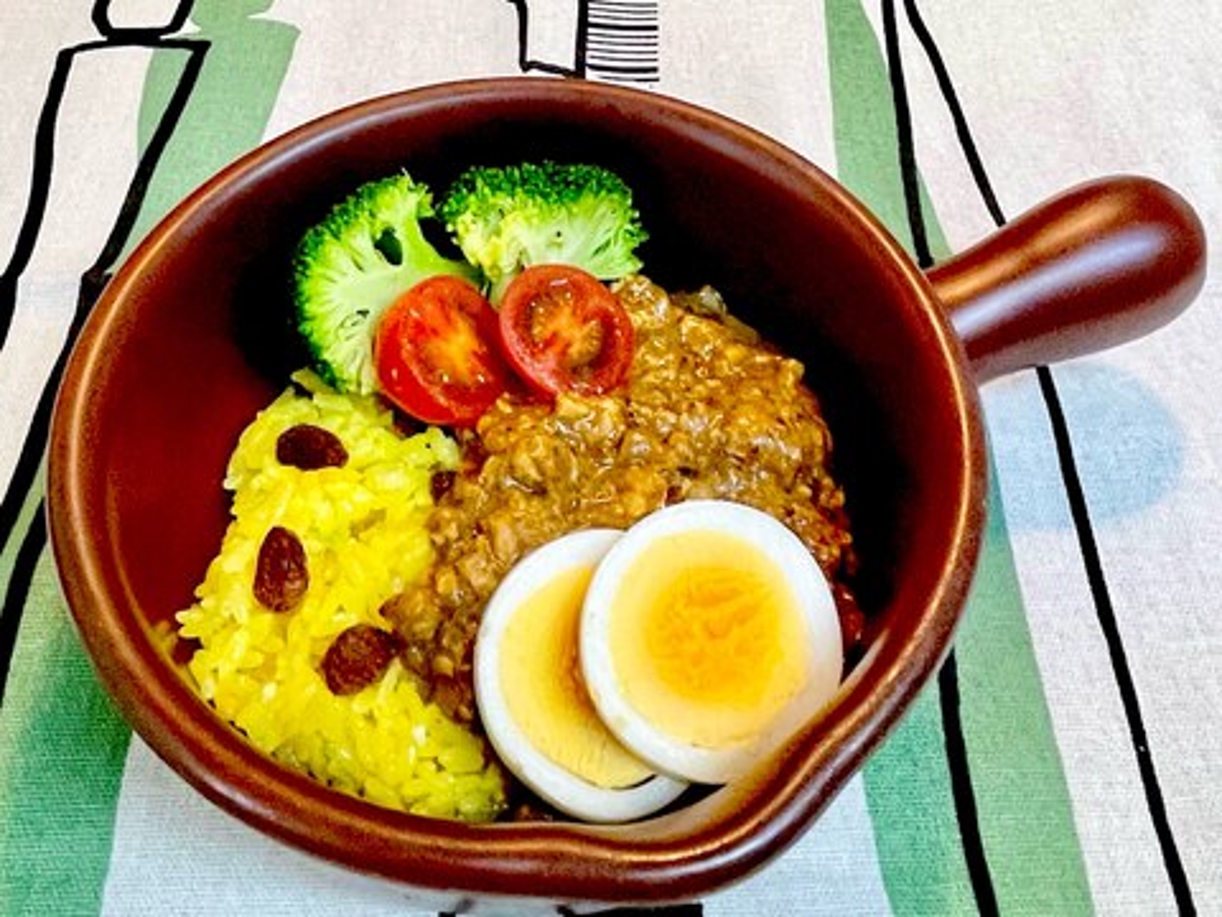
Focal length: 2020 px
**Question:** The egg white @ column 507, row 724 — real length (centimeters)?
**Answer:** 4.1

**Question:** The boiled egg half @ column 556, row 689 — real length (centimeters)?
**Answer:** 4.2

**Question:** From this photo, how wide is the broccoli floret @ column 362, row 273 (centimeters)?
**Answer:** 3.2

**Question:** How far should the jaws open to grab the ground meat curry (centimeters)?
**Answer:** 7.2

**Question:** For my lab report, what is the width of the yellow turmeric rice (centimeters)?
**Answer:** 4.1

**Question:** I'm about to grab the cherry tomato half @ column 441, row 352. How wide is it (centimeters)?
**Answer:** 2.5

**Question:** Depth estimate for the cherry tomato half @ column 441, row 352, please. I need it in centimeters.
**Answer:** 35.2

